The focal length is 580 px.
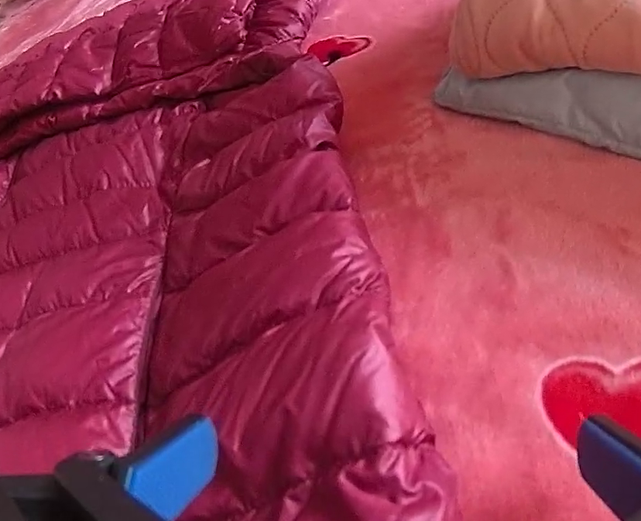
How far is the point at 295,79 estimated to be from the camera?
28.3 centimetres

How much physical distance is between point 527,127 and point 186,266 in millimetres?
178

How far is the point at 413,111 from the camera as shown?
31.3cm

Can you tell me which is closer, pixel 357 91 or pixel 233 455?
pixel 233 455

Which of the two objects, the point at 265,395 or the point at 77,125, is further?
the point at 77,125

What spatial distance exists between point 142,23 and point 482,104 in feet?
0.885

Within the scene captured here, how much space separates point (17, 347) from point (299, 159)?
15.4 centimetres

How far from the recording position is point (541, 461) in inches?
6.08

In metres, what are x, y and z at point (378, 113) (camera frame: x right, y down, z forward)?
(0.032, -0.085, 0.321)

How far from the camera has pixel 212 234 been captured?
0.802ft

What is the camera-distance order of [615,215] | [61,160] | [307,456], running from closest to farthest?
[307,456], [615,215], [61,160]

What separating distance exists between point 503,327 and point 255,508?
105 mm

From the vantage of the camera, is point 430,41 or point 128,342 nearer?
point 128,342

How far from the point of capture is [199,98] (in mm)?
352

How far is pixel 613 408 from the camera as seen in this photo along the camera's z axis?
0.158 meters

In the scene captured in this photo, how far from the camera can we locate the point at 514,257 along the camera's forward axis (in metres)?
0.216

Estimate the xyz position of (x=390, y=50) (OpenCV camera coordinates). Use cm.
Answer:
(4.5, -14.5, 37.4)

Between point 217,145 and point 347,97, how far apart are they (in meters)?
0.096

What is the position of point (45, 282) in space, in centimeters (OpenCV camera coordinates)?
(-13.8, 1.0, 26.2)

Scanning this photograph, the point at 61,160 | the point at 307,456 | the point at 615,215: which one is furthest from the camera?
the point at 61,160

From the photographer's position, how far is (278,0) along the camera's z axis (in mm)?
396

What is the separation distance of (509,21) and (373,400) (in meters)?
0.180

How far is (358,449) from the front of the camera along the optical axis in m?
0.147
